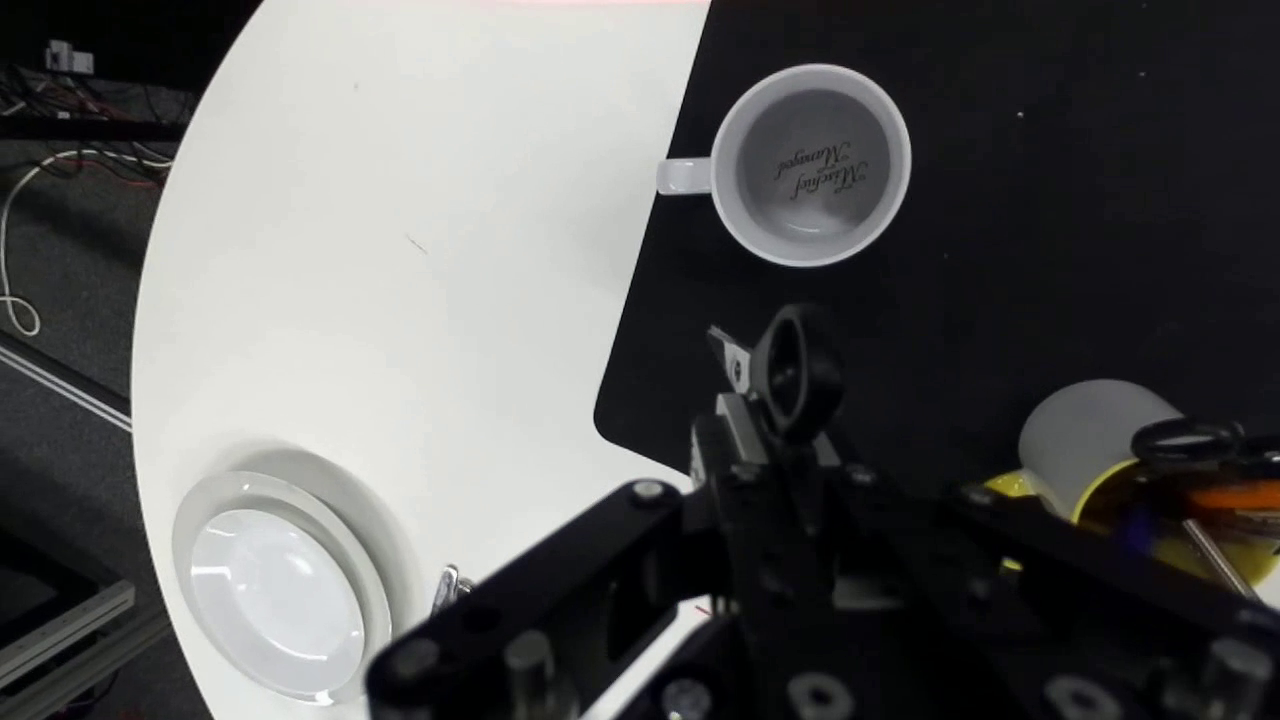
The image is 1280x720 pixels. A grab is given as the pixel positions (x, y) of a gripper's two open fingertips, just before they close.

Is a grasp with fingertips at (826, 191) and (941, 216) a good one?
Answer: Yes

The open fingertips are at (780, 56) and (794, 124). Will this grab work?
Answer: Yes

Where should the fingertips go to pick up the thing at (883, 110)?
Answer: [[787, 53], [801, 123]]

